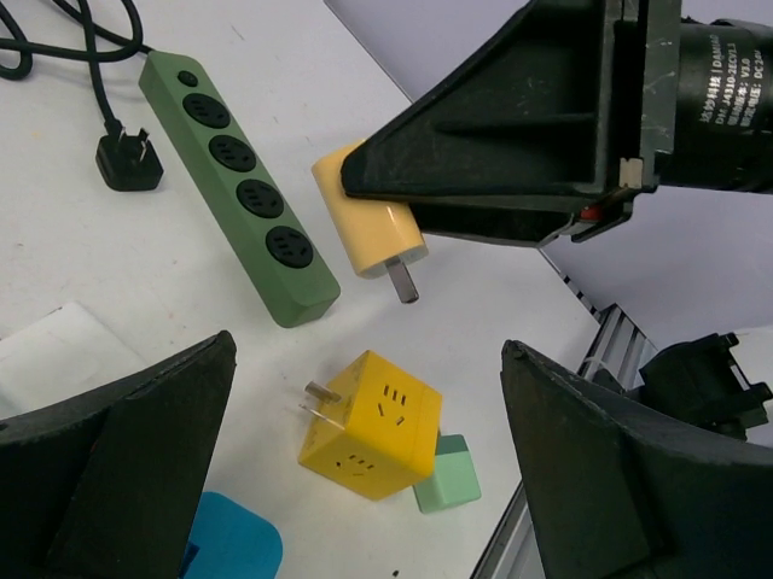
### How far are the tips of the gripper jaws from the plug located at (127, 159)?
25.4 cm

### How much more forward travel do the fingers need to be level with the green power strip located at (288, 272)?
13.6 cm

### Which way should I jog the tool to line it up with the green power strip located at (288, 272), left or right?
left

